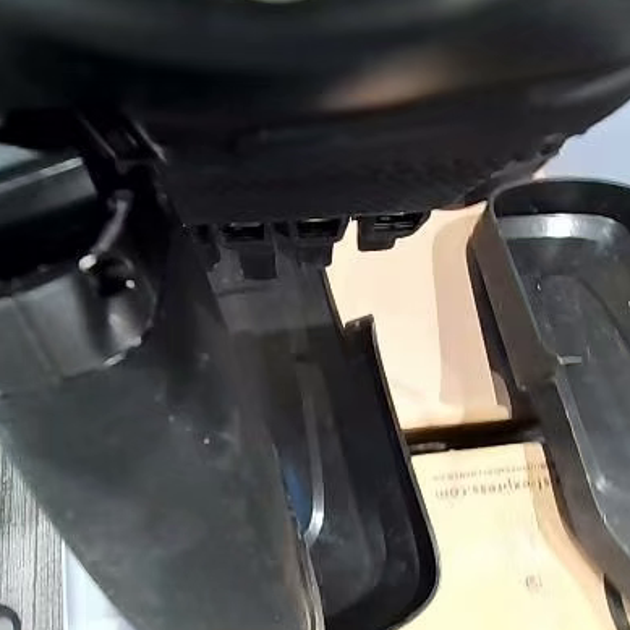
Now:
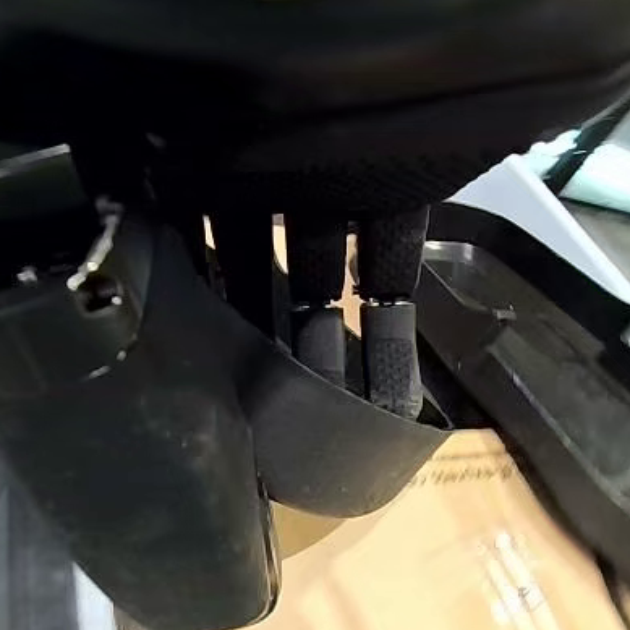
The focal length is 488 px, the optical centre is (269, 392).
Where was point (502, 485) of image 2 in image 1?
[533, 497]
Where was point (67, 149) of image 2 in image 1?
on the gripper
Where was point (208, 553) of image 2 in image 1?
on the gripper
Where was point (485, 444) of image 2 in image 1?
[528, 458]
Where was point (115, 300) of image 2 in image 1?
on the gripper
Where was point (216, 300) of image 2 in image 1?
on the gripper
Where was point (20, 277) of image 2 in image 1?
on the gripper
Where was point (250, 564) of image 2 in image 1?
on the gripper
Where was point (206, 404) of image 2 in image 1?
on the gripper
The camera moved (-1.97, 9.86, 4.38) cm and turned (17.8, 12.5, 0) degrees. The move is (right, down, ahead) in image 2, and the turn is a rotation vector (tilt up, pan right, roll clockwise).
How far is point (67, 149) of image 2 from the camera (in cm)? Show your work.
Same point in image 1: it moves with the camera, so can't triangulate
Estimated depth ≈ 4.9 cm
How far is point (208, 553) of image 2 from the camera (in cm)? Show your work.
Same point in image 1: it moves with the camera, so can't triangulate
Estimated depth ≈ 7.5 cm
